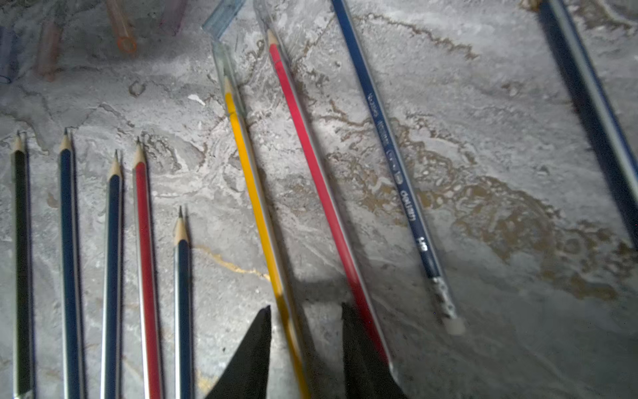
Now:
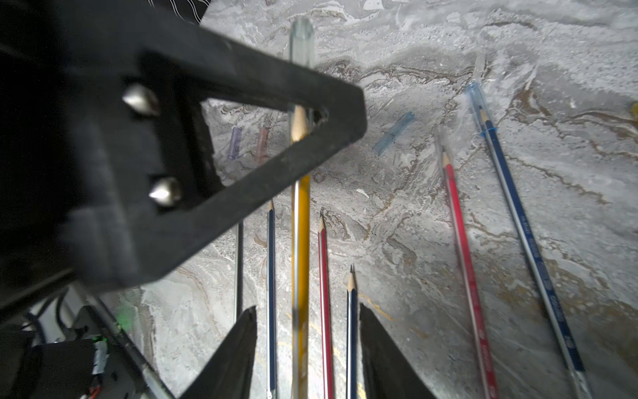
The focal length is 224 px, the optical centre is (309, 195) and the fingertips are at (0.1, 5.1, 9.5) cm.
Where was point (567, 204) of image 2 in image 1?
[436, 67]
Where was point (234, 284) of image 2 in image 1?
[15, 276]
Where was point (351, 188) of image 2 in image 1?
[181, 95]
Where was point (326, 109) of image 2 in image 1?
out of view
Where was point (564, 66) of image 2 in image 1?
out of view
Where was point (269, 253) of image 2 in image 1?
[66, 215]
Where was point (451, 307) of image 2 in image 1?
[308, 233]
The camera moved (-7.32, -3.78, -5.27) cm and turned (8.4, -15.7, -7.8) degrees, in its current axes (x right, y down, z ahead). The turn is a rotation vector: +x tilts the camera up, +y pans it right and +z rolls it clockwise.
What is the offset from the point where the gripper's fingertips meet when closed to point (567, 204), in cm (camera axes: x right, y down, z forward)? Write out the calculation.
Match in image 1: (436, 67)
Lens distortion: small
Corrected for the turn = (436, 67) rotated by (-8.4, 15.7, 7.8) degrees = (539, 109)
Parallax in y = 109 - 204 = -95 px
Pixels from centre = 109 - 195 = -86 px
Depth = (focal length · move down - pixels from centre · move ahead) / parallax = (224 · (-3.78) - (-86) · (-5.27)) / (-95) = (-846.72 - 453.22) / (-95) = -1299.94 / (-95) = 13.7 cm
Right of the camera = (x - centre x) · depth / focal length = (567 - 309) · 13.7 / 224 = 15.8 cm
Down from the camera = (y - centre y) · depth / focal length = (204 - 195) · 13.7 / 224 = 0.6 cm
Offset = (right, down, depth) - fingertips = (15.8, 0.6, 13.7) - (0.1, 5.1, 9.5) = (15.7, -4.5, 4.2) cm
Would closing now pinch that exact spot? no
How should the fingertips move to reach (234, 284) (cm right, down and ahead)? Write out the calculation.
Match in image 1: (15, 276)
Lens distortion: small
Corrected for the turn = (15, 276) rotated by (-8.4, 15.7, 7.8) degrees = (124, 260)
Parallax in x = 124 - 234 = -110 px
Pixels from centre = 124 - 309 = -185 px
Depth = (focal length · move right - pixels from centre · move ahead) / parallax = (224 · (-7.32) - (-185) · (-5.27)) / (-110) = (-1639.68 - 974.95) / (-110) = -2614.63 / (-110) = 23.8 cm
Right of the camera ≈ -7.9 cm
Down from the camera ≈ 8.8 cm
Offset = (right, down, depth) - fingertips = (-7.9, 8.8, 23.8) - (0.1, 5.1, 9.5) = (-8.0, 3.7, 14.3) cm
Would closing now pinch that exact spot? no
